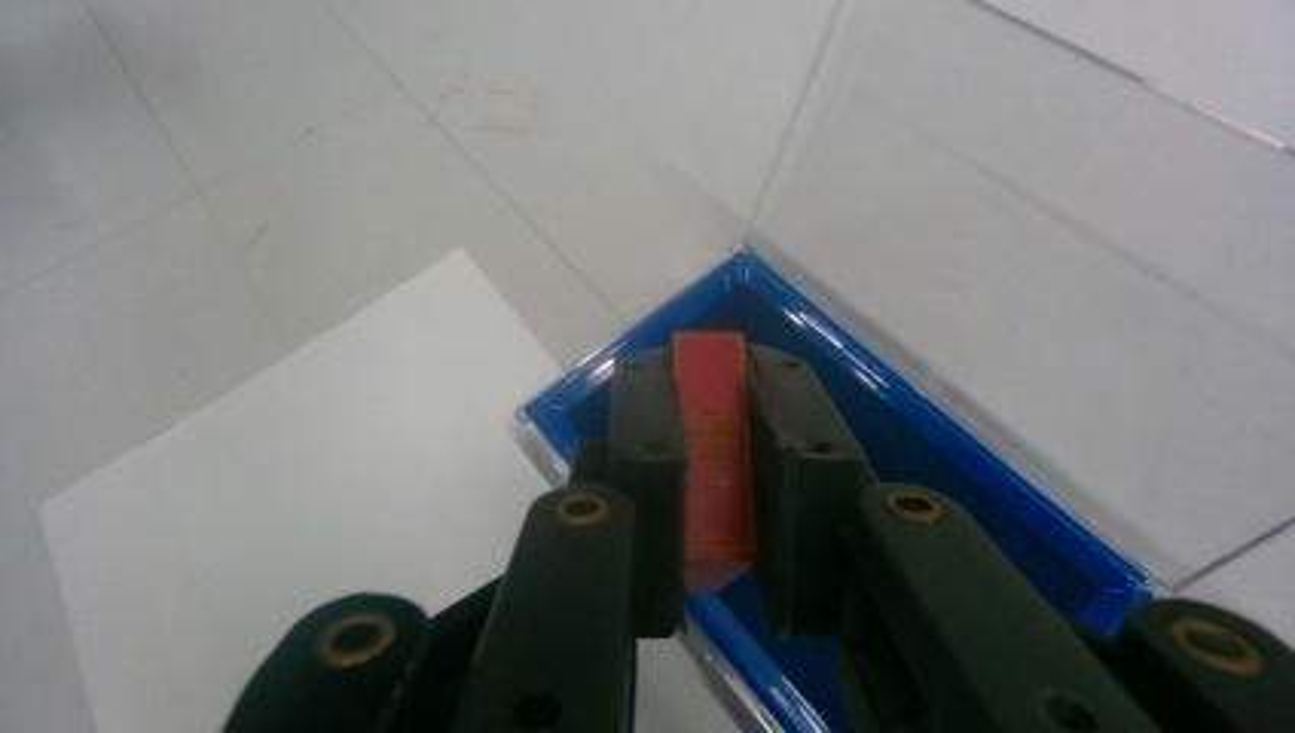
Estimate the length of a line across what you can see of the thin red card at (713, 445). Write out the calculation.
True size: about 4.0 cm
Endpoints: (708, 330), (721, 586)
Size in the image = sqrt((721 - 708)^2 + (586 - 330)^2) = 256 px
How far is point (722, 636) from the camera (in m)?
0.149
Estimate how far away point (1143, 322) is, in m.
0.197
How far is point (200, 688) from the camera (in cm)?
16.9
